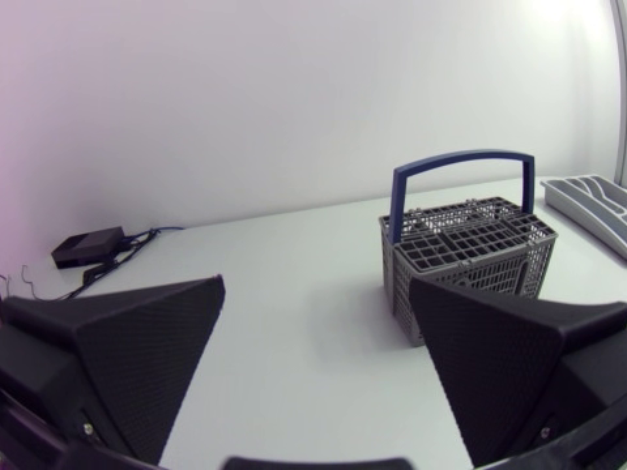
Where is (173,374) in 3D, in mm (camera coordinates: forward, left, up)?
(69, 38, -39)

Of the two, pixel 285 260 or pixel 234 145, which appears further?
pixel 234 145

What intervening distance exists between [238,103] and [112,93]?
1.216 ft

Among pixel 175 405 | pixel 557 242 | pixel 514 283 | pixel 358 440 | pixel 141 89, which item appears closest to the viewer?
pixel 175 405

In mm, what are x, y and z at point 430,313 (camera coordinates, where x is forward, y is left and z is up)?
(93, -39, -27)

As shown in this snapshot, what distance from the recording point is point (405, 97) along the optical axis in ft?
2.237

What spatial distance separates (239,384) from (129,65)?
775 mm

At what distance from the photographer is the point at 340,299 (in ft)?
1.475

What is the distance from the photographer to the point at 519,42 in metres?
0.605

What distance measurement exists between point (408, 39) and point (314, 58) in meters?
0.254

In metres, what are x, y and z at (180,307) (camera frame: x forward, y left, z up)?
(0.075, 0.037, -0.021)

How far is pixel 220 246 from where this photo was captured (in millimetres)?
666

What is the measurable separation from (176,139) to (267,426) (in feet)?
2.242

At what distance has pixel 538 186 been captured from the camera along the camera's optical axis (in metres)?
0.715

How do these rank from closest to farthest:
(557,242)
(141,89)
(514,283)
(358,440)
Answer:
(358,440) < (514,283) < (557,242) < (141,89)

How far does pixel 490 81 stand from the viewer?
66.7 cm

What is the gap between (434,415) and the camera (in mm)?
248

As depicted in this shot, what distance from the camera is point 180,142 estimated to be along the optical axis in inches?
27.07

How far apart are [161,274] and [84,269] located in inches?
11.90

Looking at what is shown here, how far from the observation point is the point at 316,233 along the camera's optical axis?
66.3cm

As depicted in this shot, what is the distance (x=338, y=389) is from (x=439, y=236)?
0.219 metres

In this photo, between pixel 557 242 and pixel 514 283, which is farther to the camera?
pixel 557 242

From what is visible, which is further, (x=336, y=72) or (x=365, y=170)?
(x=365, y=170)
